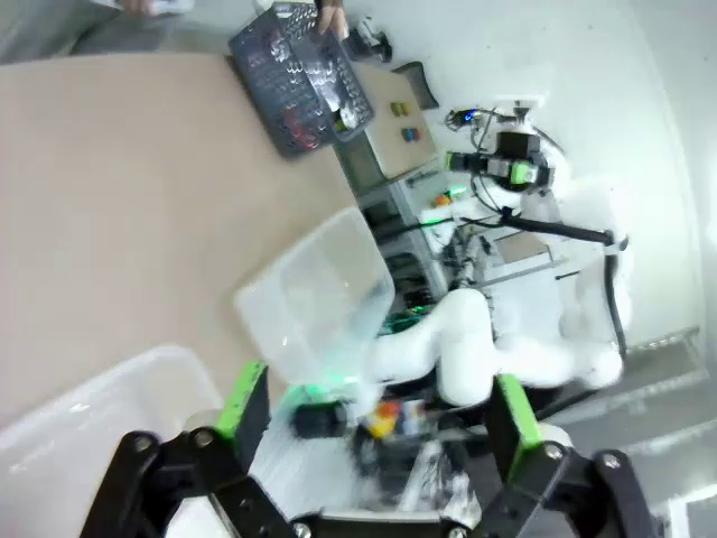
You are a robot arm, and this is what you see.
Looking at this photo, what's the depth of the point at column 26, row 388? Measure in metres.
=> about 0.311 m
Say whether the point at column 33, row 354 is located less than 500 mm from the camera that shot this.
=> yes
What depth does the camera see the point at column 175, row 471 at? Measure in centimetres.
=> about 8.8 cm
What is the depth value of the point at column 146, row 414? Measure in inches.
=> about 17.2 in
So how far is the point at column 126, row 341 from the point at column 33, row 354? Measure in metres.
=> about 0.125 m
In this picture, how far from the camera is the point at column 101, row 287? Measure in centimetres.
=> about 42.6 cm
